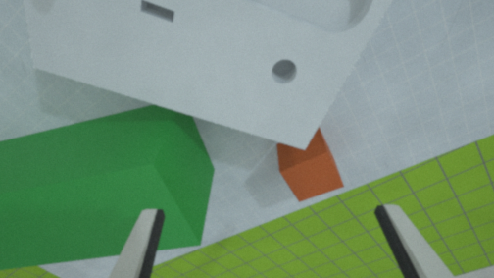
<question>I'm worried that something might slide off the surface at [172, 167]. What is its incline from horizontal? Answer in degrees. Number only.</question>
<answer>90</answer>
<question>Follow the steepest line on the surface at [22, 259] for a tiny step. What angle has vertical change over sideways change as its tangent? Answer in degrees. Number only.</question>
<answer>0</answer>
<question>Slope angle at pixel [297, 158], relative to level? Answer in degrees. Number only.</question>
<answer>89</answer>
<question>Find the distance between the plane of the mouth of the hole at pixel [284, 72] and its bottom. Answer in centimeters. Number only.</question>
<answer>1</answer>
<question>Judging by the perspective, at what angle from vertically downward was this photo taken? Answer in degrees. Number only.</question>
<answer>34</answer>
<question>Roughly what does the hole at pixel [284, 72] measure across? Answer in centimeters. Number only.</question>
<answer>1</answer>
